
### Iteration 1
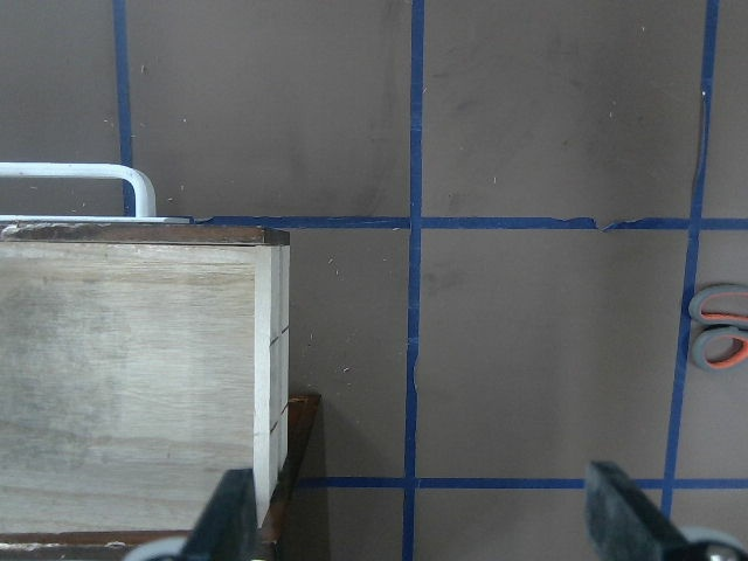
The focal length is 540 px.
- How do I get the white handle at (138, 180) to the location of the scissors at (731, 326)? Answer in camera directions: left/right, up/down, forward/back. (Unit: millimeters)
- right: 445 mm; down: 97 mm; forward: 157 mm

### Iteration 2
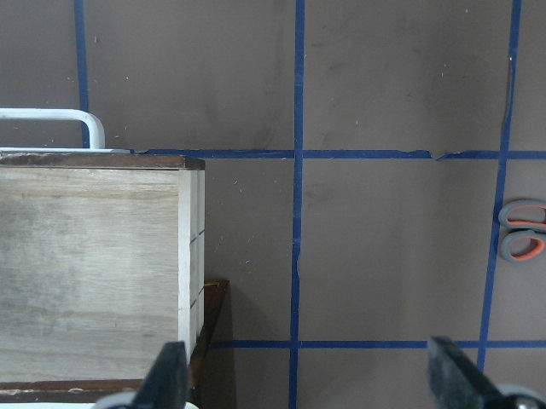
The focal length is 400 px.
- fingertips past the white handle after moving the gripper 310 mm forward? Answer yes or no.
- yes
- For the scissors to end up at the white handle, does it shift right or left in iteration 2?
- left
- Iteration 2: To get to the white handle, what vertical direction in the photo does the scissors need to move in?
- up
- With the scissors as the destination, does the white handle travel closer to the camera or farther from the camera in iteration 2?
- farther
